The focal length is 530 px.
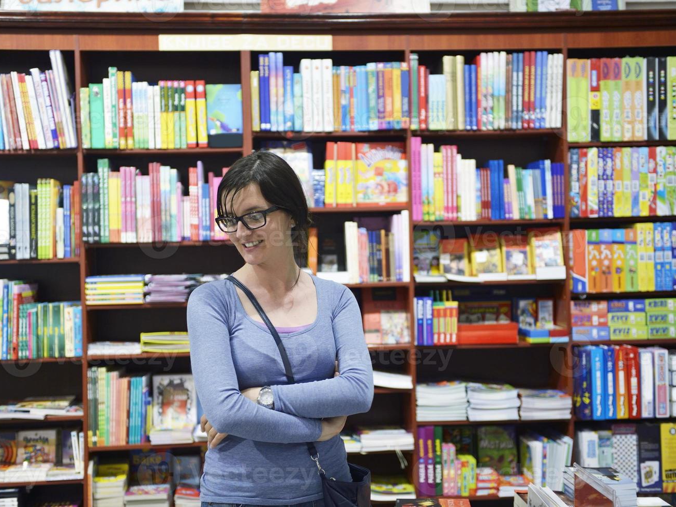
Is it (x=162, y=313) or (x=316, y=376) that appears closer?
(x=316, y=376)

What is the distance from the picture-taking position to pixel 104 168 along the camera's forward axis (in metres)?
2.60

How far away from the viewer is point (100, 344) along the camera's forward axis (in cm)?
267

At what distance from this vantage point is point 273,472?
125 cm

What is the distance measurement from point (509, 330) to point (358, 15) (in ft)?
5.80

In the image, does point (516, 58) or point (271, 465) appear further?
point (516, 58)

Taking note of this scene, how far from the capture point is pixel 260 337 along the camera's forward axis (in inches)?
51.4

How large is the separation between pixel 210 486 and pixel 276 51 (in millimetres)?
2112

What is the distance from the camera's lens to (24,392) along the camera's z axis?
112 inches

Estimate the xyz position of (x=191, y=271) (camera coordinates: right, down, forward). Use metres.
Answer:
(-0.82, 0.10, 2.95)

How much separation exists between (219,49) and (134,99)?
1.60 ft

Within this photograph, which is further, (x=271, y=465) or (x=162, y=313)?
(x=162, y=313)

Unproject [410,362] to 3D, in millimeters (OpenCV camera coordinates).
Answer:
(368, 557, 2704)

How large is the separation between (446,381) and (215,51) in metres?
2.14

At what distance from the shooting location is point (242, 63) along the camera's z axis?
2621mm

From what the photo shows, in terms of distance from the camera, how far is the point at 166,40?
2619 mm

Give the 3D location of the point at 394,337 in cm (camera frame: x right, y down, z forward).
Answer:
(30, 43, 276)

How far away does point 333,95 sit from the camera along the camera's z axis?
2701 millimetres

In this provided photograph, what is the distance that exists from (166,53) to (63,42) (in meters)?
0.52

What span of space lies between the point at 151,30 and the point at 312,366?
6.82 feet

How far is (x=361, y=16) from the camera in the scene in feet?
8.64
